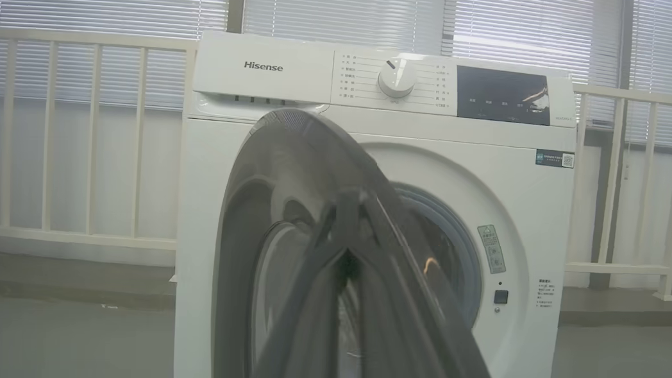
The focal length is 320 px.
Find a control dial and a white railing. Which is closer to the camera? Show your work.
Control dial: pixel (397, 78), depth ≈ 44.9 cm
White railing: pixel (74, 38), depth ≈ 110.5 cm
Depths: 44.9 < 110.5
Closer to the camera: control dial
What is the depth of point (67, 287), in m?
1.088
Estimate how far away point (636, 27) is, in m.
1.335
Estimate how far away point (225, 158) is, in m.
0.439
